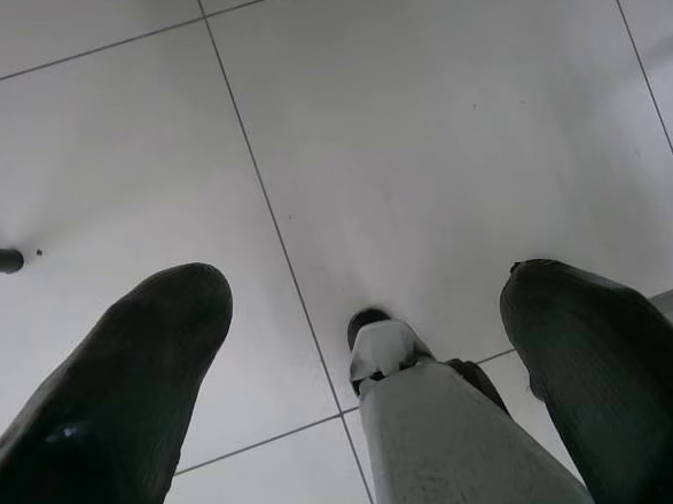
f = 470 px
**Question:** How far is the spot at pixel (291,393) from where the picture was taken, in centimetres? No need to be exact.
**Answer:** 62 centimetres

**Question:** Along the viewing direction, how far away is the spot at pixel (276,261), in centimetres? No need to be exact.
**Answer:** 62 centimetres

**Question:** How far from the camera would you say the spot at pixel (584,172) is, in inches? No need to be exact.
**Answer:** 25 inches

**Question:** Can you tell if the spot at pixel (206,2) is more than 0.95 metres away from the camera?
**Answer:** No

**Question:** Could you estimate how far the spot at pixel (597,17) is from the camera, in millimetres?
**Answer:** 660 millimetres

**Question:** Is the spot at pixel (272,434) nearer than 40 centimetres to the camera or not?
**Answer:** No

